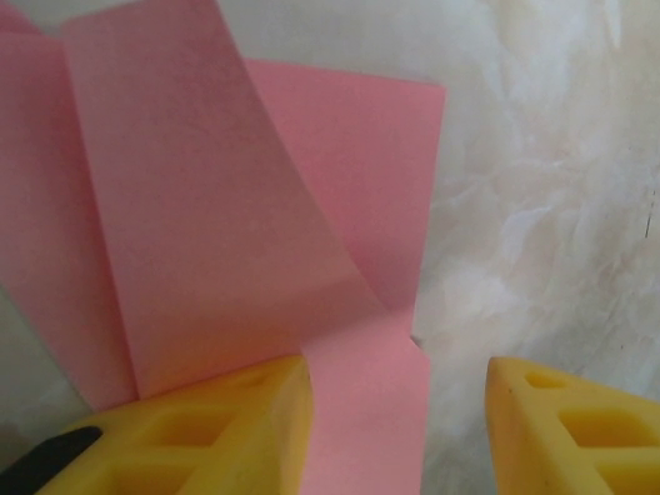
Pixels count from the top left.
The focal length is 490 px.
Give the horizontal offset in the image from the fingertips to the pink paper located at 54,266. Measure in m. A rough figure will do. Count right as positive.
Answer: -0.04
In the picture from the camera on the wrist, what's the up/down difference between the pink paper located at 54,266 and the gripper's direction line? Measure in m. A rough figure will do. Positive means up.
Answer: 0.04
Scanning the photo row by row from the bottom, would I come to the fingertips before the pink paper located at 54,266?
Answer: yes
